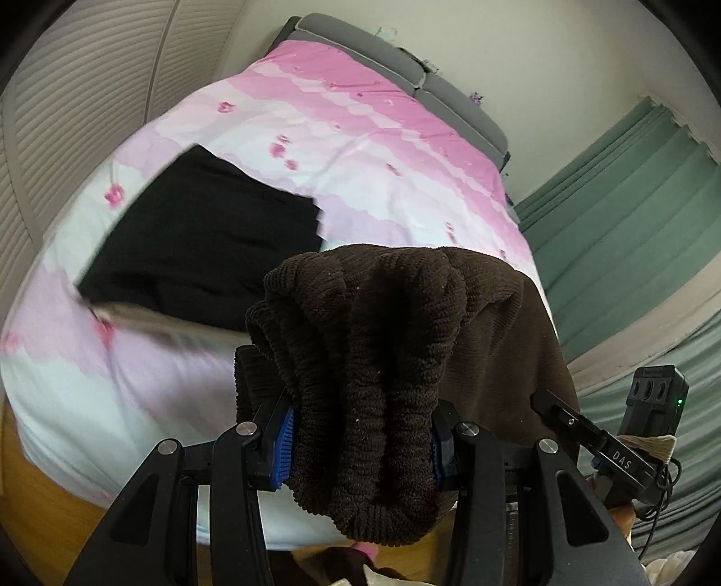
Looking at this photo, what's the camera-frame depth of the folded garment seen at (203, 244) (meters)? about 0.279 m
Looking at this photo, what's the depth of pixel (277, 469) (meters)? about 0.070 m
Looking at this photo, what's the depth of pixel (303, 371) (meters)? about 0.094 m
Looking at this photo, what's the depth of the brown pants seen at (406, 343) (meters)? about 0.083 m
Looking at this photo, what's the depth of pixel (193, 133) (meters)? about 0.449 m
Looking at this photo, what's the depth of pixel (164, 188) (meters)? about 0.292 m
